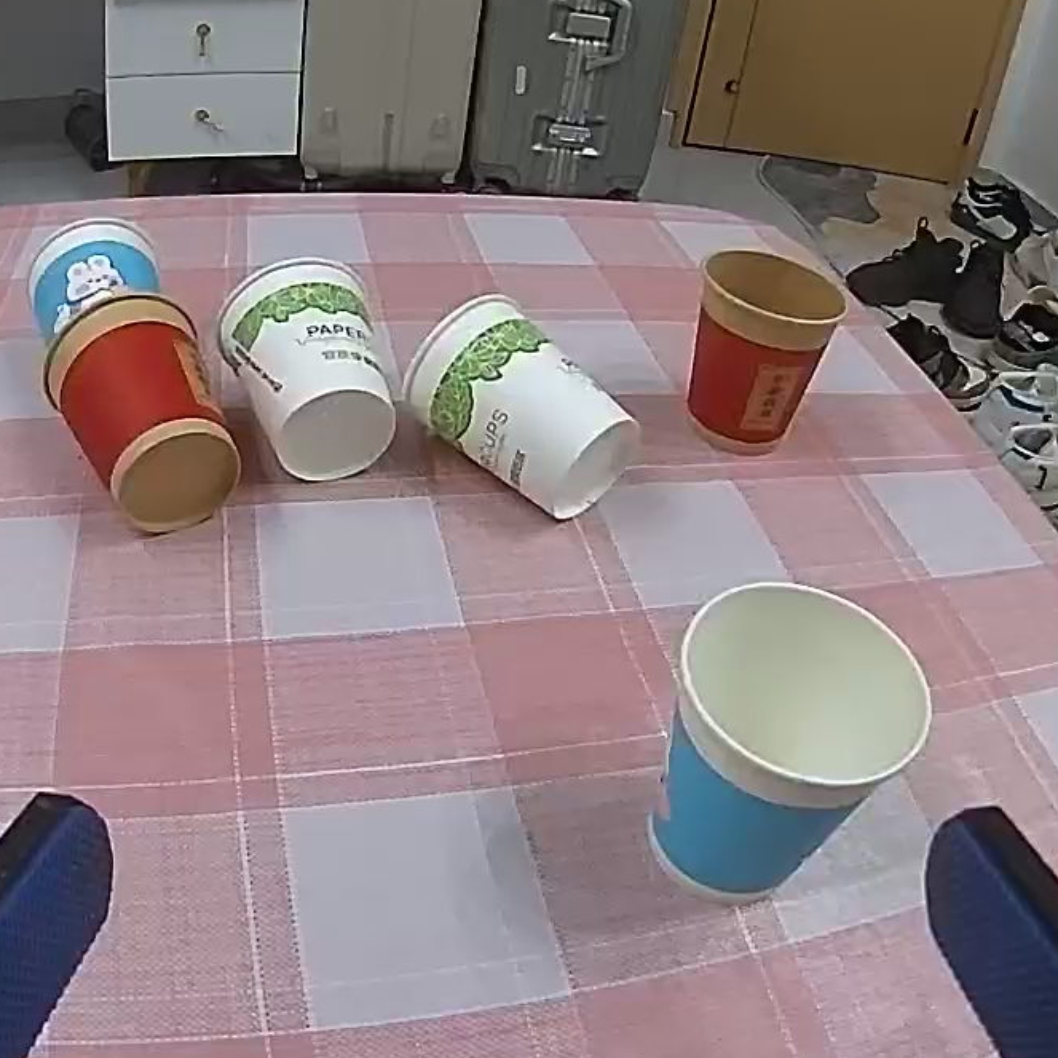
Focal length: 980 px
**Using the red cup at (x=742, y=382) as the baseline, is the blue paper cup at (x=803, y=699) closer to the camera or farther from it?**
Closer.

**Is the red cup at (x=742, y=382) less than 3.4 cm wide? Return a boolean.**
False

**If the robot picked up the blue paper cup at (x=803, y=699), which way would it have to carry it in the image to reach the red cup at (x=742, y=382), down or up?**
Up.

